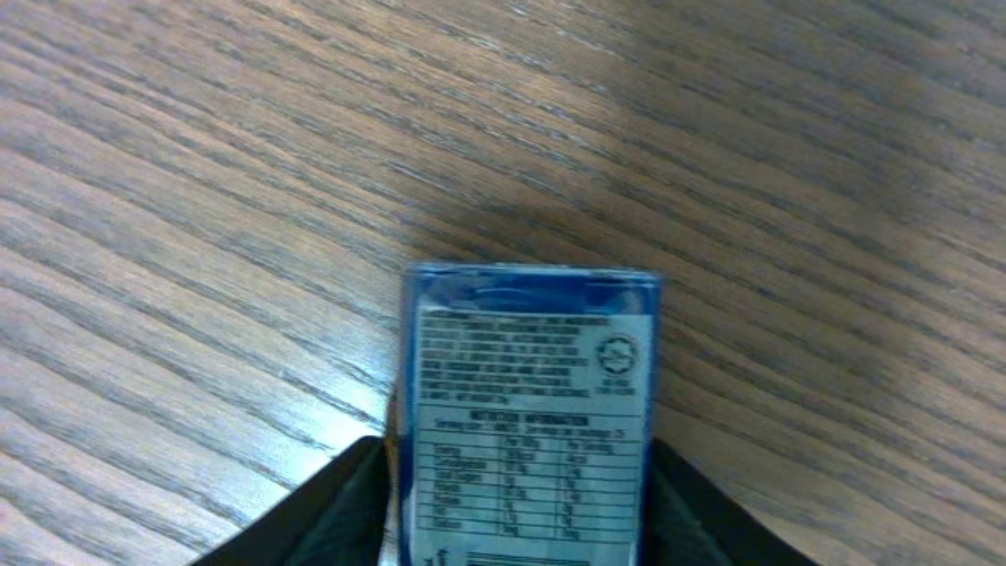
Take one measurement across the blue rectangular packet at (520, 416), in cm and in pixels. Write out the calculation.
Physical span ≈ 3.7 cm
Edge pixels: (401, 412), (651, 422)
Span in pixels = √((651 − 401)² + (422 − 412)²) = 250 px
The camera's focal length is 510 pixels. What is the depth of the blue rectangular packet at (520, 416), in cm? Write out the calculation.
Distance from the camera = focal length × physical span ÷ span in pixels = 510 × 3.7 ÷ 250 = 7.5 cm
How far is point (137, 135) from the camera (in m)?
0.099
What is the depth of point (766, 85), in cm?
9.1
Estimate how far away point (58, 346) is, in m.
0.104
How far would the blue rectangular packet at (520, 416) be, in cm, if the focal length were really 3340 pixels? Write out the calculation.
Distance from the camera = focal length × physical span ÷ span in pixels = 3340 × 3.7 ÷ 250 = 49.4 cm
